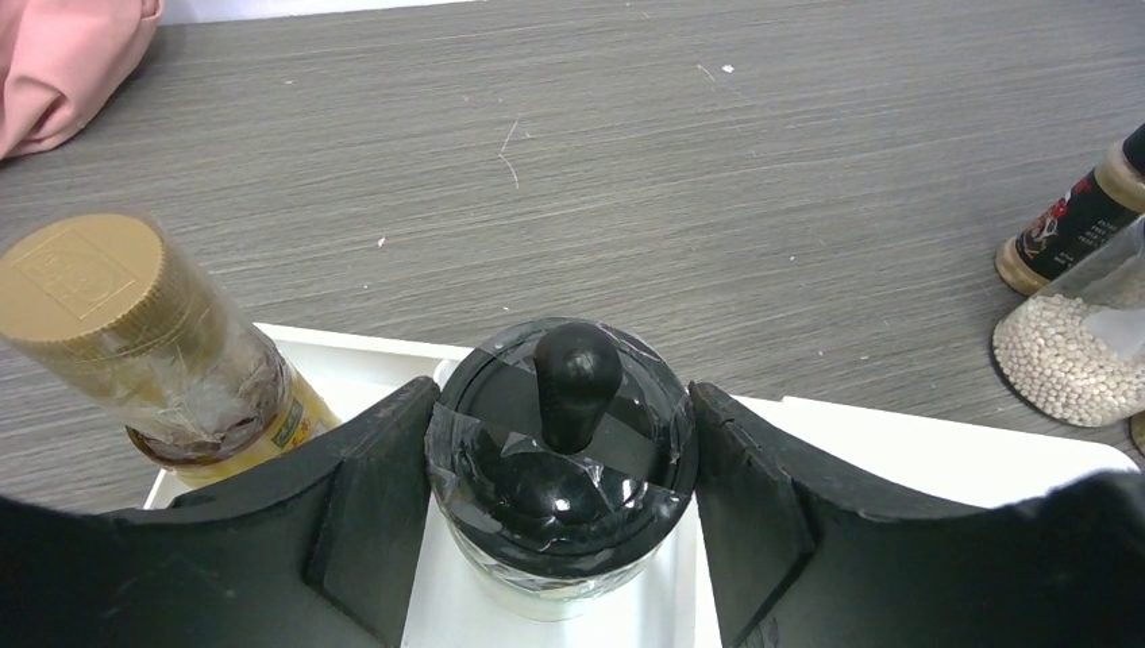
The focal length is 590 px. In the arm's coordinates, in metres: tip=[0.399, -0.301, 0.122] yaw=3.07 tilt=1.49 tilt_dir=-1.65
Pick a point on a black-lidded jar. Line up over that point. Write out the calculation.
Black-lidded jar: at (567, 473)
Going straight down, the gripper lands at: (544, 520)
Error right in the picture: about 0.001 m
Error up in the picture: about -0.025 m (as if seen from straight overhead; perspective puts the point's pixel above the landing spot)
Picture right, in the arm's axes = (cos(yaw), sin(yaw)) = (cos(3.07), sin(3.07)) = (-0.997, 0.072)
Picture up, in the arm's axes = (-sin(yaw), cos(yaw)) = (-0.072, -0.997)
Move = error right * picture right + error up * picture up = 0.001 * (-0.997, 0.072) + (-0.025) * (-0.072, -0.997) = (0.001, 0.025) m
Target = tip + move = (0.399, -0.301) + (0.001, 0.025) = (0.400, -0.276) m
Length of the move = sqrt(0.001^2 + 0.025^2) = 0.025 m
Lined up already (within 0.02 m)? 0.025 >= 0.02, so no
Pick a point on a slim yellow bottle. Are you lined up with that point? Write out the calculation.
Slim yellow bottle: at (149, 338)
Going straight down, the gripper lands at: (544, 520)
Error right in the picture: about -0.075 m
Error up in the picture: about -0.014 m (as if seen from straight overhead; perspective puts the point's pixel above the landing spot)
Picture right, in the arm's axes = (cos(yaw), sin(yaw)) = (cos(3.07), sin(3.07)) = (-0.997, 0.072)
Picture up, in the arm's axes = (-sin(yaw), cos(yaw)) = (-0.072, -0.997)
Move = error right * picture right + error up * picture up = -0.075 * (-0.997, 0.072) + (-0.014) * (-0.072, -0.997) = (0.076, 0.009) m
Target = tip + move = (0.399, -0.301) + (0.076, 0.009) = (0.475, -0.292) m
Length of the move = sqrt(0.076^2 + 0.009^2) = 0.077 m
Lined up (within 0.02 m)? 0.077 >= 0.02, so no
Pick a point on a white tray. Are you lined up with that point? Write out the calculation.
White tray: at (864, 439)
Going straight down, the gripper lands at: (544, 520)
Error right in the picture: about 0.124 m
Error up in the picture: about 0.024 m
Picture right, in the arm's axes = (cos(yaw), sin(yaw)) = (cos(3.07), sin(3.07)) = (-0.997, 0.072)
Picture up, in the arm's axes = (-sin(yaw), cos(yaw)) = (-0.072, -0.997)
Move = error right * picture right + error up * picture up = 0.124 * (-0.997, 0.072) + 0.024 * (-0.072, -0.997) = (-0.125, -0.015) m
Target = tip + move = (0.399, -0.301) + (-0.125, -0.015) = (0.274, -0.316) m
Length of the move = sqrt((-0.125)^2 + (-0.015)^2) = 0.126 m
Lined up (within 0.02 m)? 0.126 >= 0.02, so no
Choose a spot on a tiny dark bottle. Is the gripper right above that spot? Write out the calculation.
Tiny dark bottle: at (1080, 223)
Going straight down, the gripper lands at: (544, 520)
Error right in the picture: about 0.246 m
Error up in the picture: about 0.126 m
Picture right, in the arm's axes = (cos(yaw), sin(yaw)) = (cos(3.07), sin(3.07)) = (-0.997, 0.072)
Picture up, in the arm's axes = (-sin(yaw), cos(yaw)) = (-0.072, -0.997)
Move = error right * picture right + error up * picture up = 0.246 * (-0.997, 0.072) + 0.126 * (-0.072, -0.997) = (-0.254, -0.108) m
Target = tip + move = (0.399, -0.301) + (-0.254, -0.108) = (0.145, -0.409) m
Length of the move = sqrt((-0.254)^2 + (-0.108)^2) = 0.276 m
Lined up (within 0.02 m)? 0.276 >= 0.02, so no
